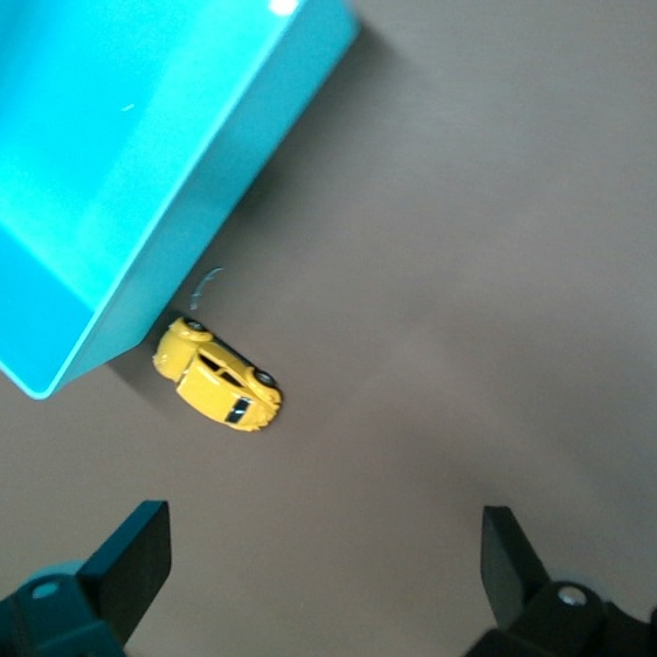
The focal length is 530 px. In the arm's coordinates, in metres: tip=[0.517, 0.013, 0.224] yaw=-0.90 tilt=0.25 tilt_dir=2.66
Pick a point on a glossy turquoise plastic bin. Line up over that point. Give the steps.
Glossy turquoise plastic bin: at (84, 177)
Going straight down, the gripper lands at: (419, 361)
Gap right in the image ≈ -0.263 m
Gap up in the image ≈ 0.140 m
Image right, in the arm's axes = (cos(yaw), sin(yaw)) = (cos(-0.90), sin(-0.90)) = (0.622, -0.783)
Image up, in the arm's axes = (-sin(yaw), cos(yaw)) = (0.783, 0.622)
Move = gap right × image right + gap up × image up = -0.263 × (0.622, -0.783) + 0.140 × (0.783, 0.622) = (-0.054, 0.293) m
Goal = tip + move = (0.517, 0.013) + (-0.054, 0.293) = (0.463, 0.306) m
Length of the move = √((-0.054)² + 0.293²) = 0.298 m
Lined up before moving (within 0.02 m)? 0.298 ≥ 0.02, so no
